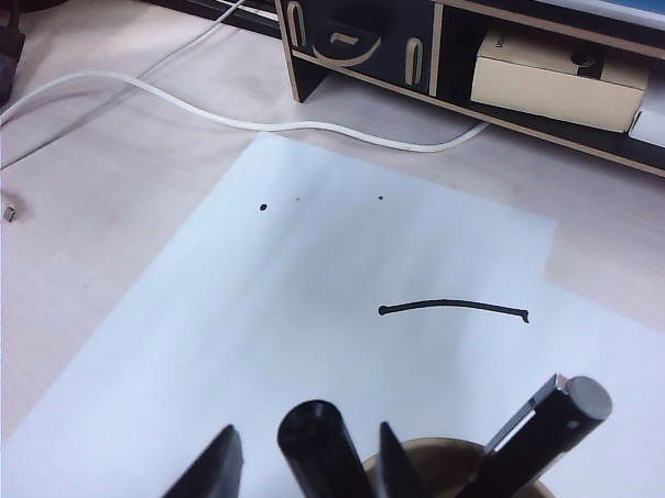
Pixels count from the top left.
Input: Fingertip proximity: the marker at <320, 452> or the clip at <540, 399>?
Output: Nearer: the marker
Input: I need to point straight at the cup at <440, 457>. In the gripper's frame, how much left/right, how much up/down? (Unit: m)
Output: Shift 0.033 m to the right and 0.053 m down.
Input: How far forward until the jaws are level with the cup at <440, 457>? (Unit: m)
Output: Still 0.032 m.
